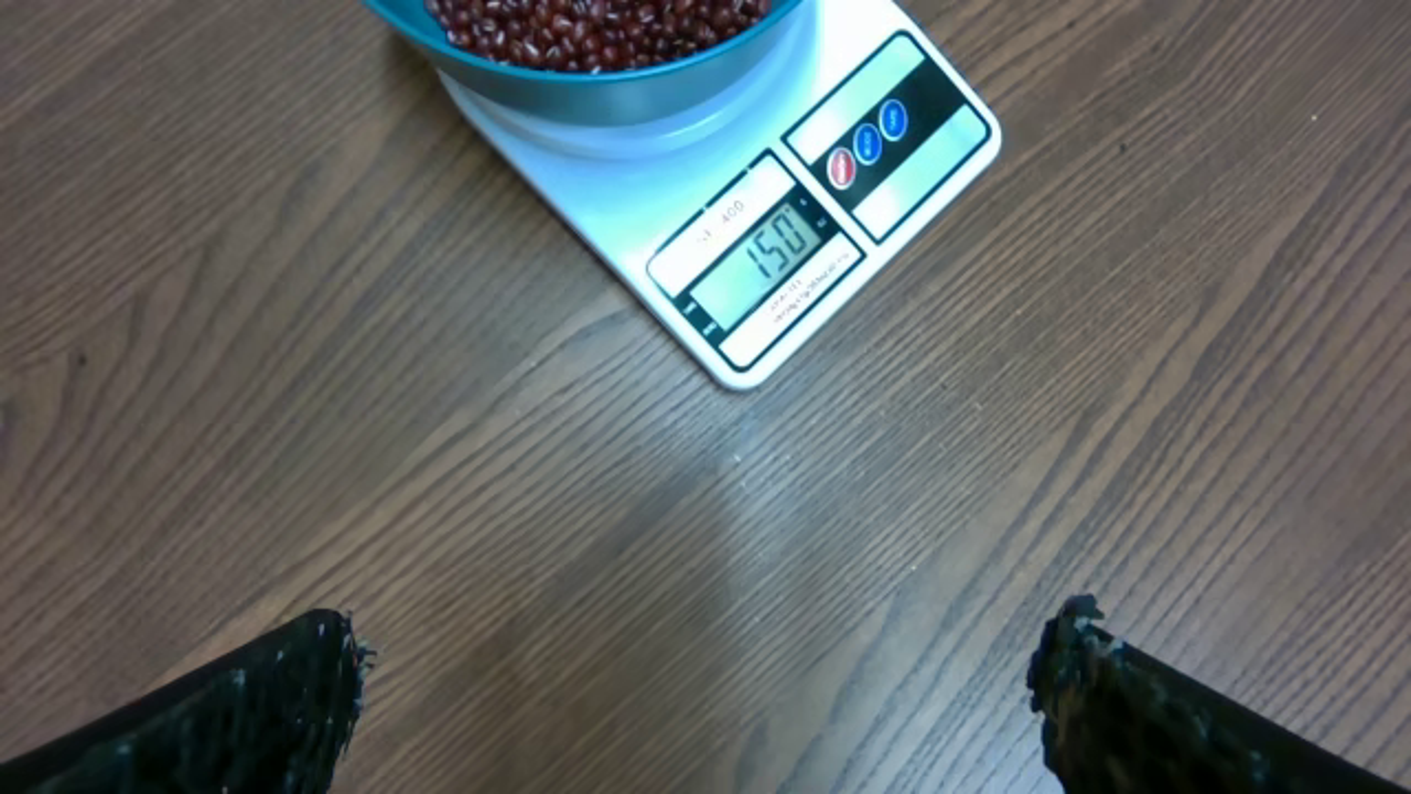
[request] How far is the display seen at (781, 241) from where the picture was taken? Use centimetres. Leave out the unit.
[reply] 27.0
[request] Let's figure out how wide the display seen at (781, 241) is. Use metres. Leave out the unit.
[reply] 0.021
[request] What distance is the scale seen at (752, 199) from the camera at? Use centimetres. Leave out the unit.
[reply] 26.9
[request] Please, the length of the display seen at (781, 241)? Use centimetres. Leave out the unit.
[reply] 5.0
